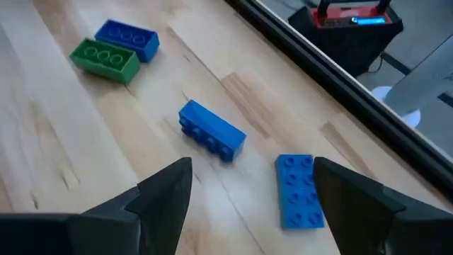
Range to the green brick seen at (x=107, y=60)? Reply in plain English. Roughly 0.251 metres from the viewpoint.
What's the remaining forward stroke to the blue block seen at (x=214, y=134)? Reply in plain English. The blue block seen at (x=214, y=134): 0.096 metres.
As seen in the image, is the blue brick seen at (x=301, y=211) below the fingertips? Yes.
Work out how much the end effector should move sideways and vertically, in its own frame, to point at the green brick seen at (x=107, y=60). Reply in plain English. Move 0.145 metres left and 0.038 metres up.
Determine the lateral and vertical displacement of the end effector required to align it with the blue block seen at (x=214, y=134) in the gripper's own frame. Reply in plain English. Move the gripper 0.024 metres left and 0.021 metres down.
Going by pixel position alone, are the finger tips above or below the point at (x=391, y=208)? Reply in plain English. In the picture, the finger tips are above the point at (x=391, y=208).
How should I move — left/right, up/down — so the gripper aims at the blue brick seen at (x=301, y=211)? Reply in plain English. Just 0.050 metres right and 0.077 metres down.
